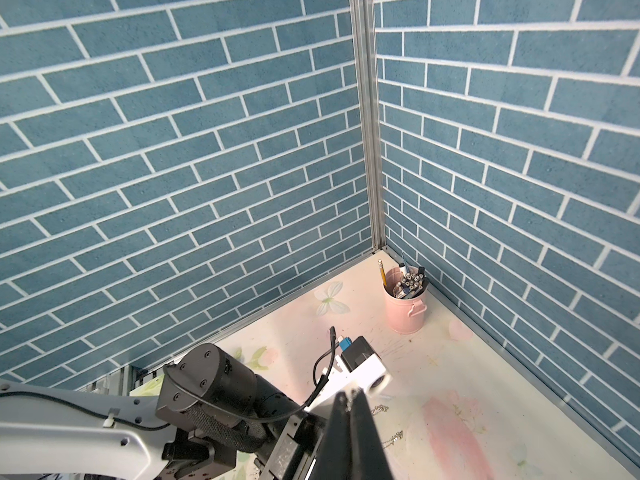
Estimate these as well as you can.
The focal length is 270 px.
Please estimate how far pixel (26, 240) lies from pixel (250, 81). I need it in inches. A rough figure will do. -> 18
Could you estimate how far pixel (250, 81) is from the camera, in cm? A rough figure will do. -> 52
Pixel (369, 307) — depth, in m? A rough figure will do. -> 0.67
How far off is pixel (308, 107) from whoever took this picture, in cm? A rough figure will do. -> 58
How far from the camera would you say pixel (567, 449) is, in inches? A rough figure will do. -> 15
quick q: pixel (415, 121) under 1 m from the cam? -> yes
